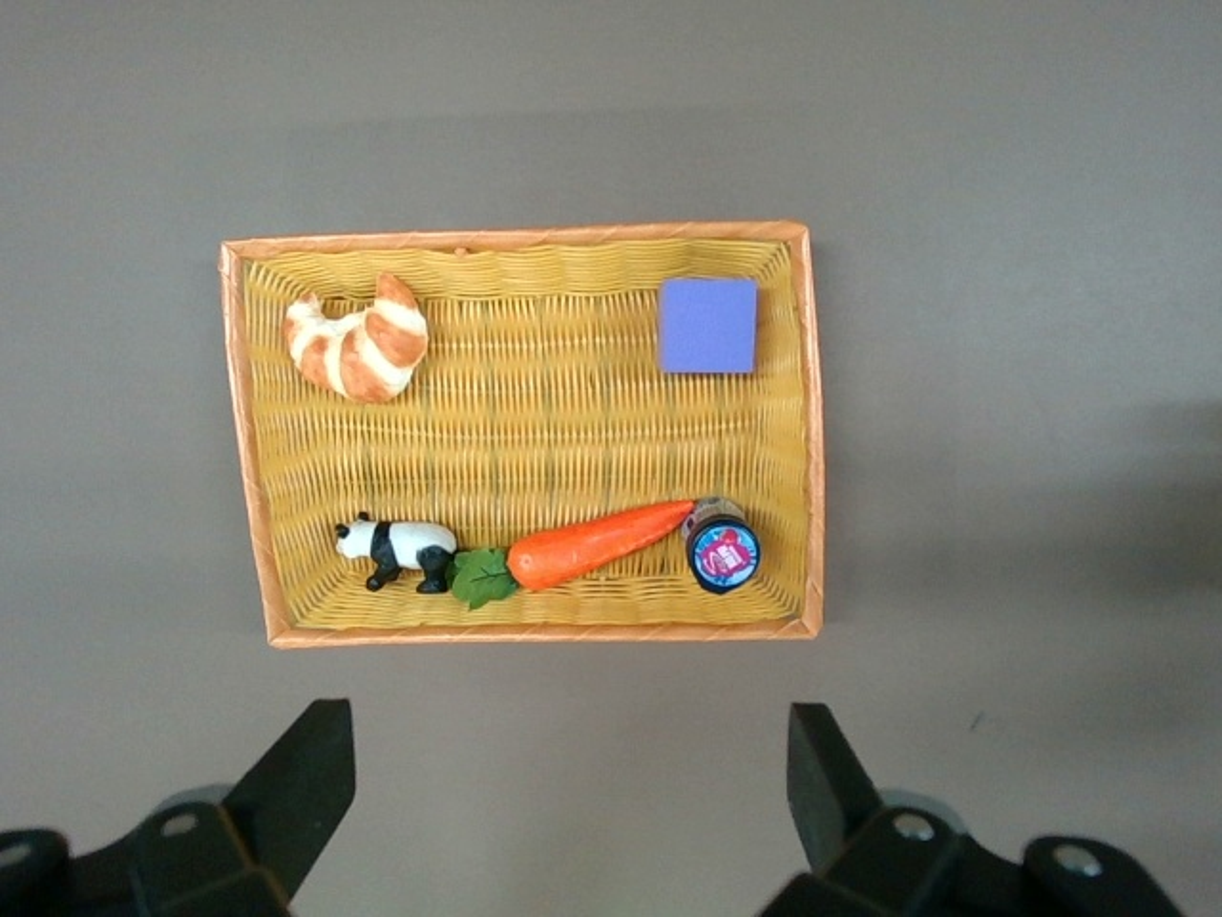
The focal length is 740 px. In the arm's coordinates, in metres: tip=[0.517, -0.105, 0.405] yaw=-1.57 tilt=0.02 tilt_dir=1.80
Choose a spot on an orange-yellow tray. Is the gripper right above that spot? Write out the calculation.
Orange-yellow tray: pixel (812, 430)
Spot straight below the gripper: (614, 499)
Offset right in the picture ≈ 0.134 m
Offset up in the picture ≈ 0.053 m
Picture right, in the arm's axes = (cos(yaw), sin(yaw)) = (cos(-1.57), sin(-1.57)) = (0.001, -1.000)
Picture up, in the arm's axes = (-sin(yaw), cos(yaw)) = (1.000, 0.001)
Move = offset right · picture right + offset up · picture up = 0.134 · (0.001, -1.000) + 0.053 · (1.000, 0.001) = (0.053, -0.134) m
Target = tip + move = (0.517, -0.105) + (0.053, -0.134) = (0.570, -0.239) m
Distance to move = √(0.053² + (-0.134)²) = 0.144 m
Lined up (within 0.02 m)? 0.144 ≥ 0.02, so no
